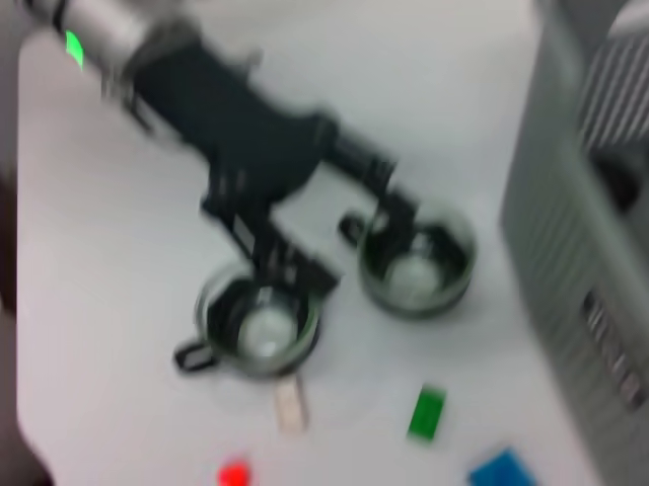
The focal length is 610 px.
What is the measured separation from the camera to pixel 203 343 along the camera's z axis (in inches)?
15.14

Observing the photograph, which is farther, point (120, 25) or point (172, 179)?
point (172, 179)

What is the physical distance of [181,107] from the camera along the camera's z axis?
11.60 inches

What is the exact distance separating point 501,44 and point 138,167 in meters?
0.331

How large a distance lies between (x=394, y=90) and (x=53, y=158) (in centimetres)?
29.1

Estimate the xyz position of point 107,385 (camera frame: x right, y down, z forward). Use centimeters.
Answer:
(-14.7, 9.3, 40.8)

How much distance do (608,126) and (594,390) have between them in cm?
19.5

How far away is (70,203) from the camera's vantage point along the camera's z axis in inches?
19.21

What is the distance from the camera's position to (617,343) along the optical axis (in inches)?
10.82

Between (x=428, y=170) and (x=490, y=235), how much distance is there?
0.073 metres

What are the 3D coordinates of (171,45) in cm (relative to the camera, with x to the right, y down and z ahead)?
(-7.8, -9.8, 30.3)

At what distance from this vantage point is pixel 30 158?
515 millimetres

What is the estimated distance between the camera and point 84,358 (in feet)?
1.375

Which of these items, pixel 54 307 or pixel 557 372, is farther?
pixel 54 307

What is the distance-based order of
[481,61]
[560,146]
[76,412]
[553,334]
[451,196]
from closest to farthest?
[560,146]
[553,334]
[76,412]
[451,196]
[481,61]

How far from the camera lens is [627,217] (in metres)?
0.439

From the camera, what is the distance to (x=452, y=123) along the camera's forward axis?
50.3 centimetres

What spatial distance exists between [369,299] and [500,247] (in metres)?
0.100

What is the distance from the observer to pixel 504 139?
0.490 metres

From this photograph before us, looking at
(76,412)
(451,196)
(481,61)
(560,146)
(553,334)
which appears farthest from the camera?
(481,61)

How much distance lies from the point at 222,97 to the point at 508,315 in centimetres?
23.6

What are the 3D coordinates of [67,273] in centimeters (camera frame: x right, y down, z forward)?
(-19.4, 2.1, 45.5)

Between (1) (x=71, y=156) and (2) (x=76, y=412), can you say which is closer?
(2) (x=76, y=412)
